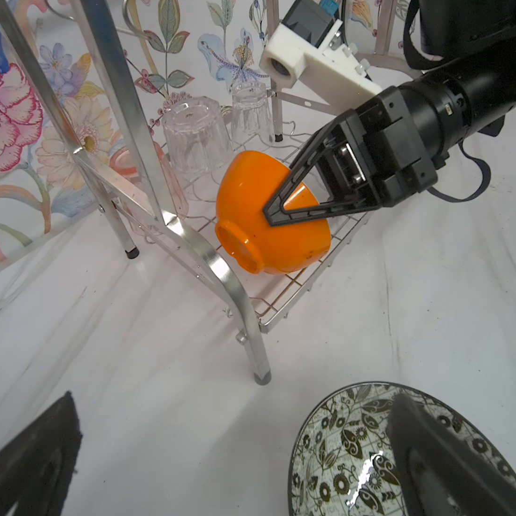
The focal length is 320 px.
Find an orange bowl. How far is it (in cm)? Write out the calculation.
Pixel: (256, 223)
Opposite edges: (227, 169), (300, 269)
Size in pixels = √((300 − 227)² + (269 − 169)²) = 124 px
Real size ≈ 10.1 cm
Depth = focal length × real size / size in pixels = 320 × 10.1 / 124 = 26.1 cm
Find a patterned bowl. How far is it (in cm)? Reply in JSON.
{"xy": [349, 458], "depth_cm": 20.6}
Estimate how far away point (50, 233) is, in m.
0.51
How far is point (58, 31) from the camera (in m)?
0.43
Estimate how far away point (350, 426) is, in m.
0.21
